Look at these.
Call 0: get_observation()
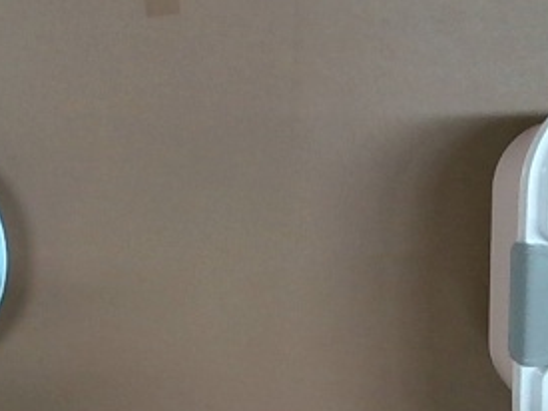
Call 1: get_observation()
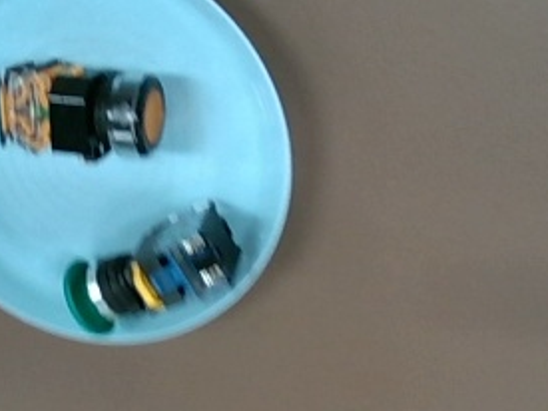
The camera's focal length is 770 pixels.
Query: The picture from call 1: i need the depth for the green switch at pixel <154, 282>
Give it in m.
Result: Approximately 0.336 m.
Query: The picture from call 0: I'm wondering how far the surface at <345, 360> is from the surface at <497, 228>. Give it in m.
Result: Best guess: 0.141 m.
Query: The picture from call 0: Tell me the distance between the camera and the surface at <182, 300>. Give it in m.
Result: Around 0.557 m.
